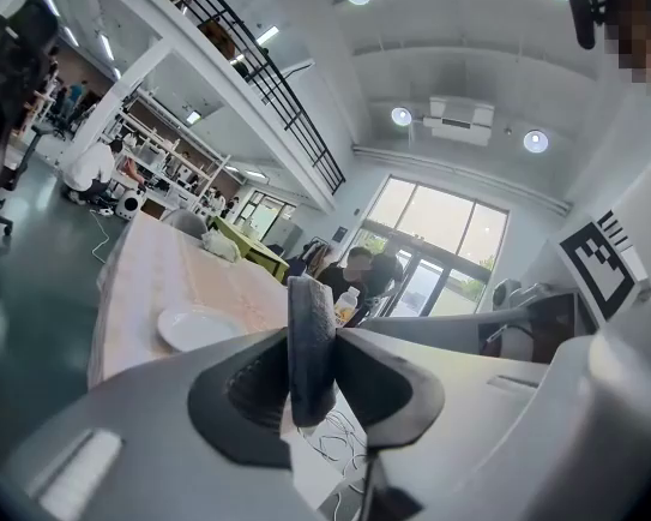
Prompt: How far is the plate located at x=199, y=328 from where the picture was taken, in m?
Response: Somewhere near 0.25 metres.

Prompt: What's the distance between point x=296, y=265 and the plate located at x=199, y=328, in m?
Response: approx 2.34 metres

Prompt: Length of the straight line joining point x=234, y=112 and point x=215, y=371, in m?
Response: Roughly 3.64 metres.

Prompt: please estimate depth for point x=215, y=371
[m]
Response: It's roughly 0.06 metres from the lens.

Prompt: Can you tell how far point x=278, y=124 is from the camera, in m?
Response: Looks like 2.81 metres.

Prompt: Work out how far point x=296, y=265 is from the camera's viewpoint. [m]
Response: About 2.59 metres from the camera.

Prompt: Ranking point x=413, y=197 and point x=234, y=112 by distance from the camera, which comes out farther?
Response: Looks like point x=413, y=197.

